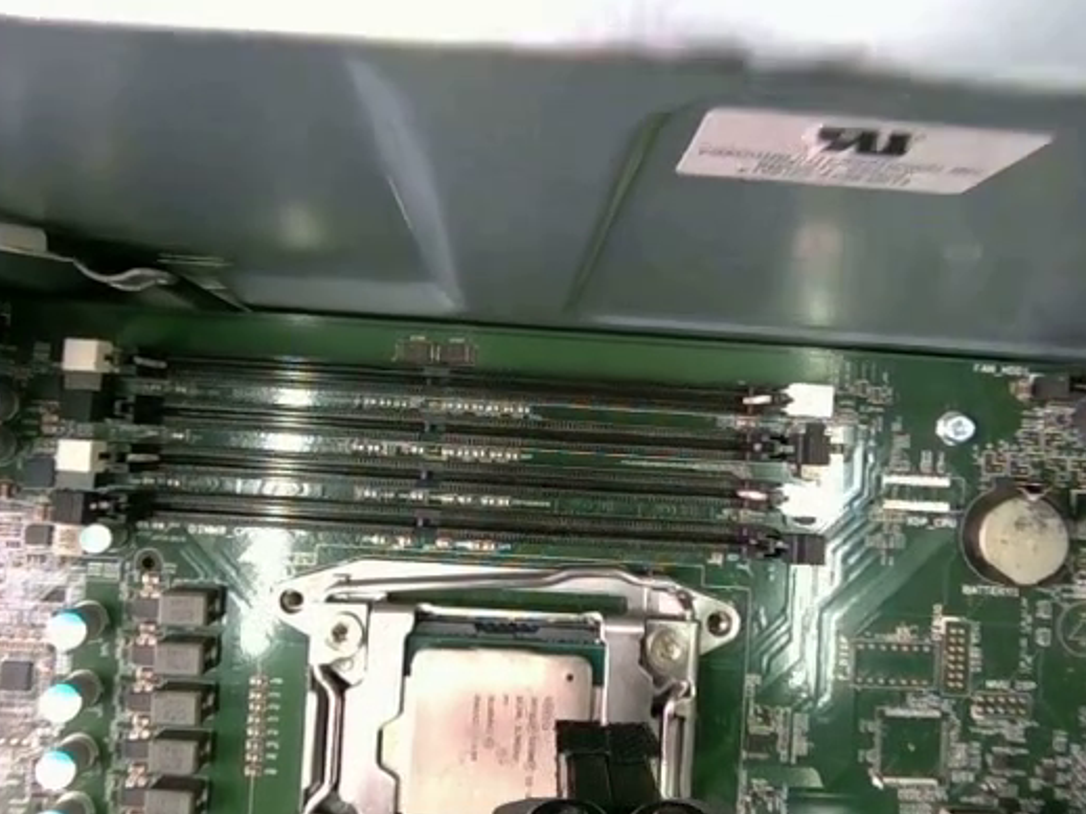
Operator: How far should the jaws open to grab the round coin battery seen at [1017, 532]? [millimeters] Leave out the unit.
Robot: 24
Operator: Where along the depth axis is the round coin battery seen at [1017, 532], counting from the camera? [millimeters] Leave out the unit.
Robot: 181
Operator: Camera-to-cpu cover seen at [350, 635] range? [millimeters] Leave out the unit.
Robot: 176
